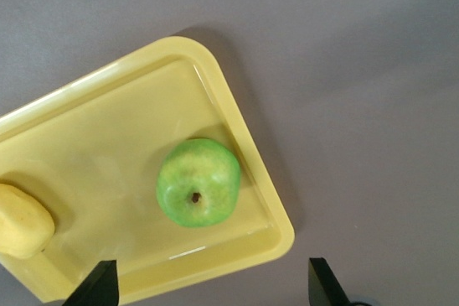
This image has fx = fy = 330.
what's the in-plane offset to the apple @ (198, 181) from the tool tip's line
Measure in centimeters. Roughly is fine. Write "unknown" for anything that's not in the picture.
Left: 2 cm, up: 2 cm.
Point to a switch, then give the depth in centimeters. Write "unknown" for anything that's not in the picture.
unknown
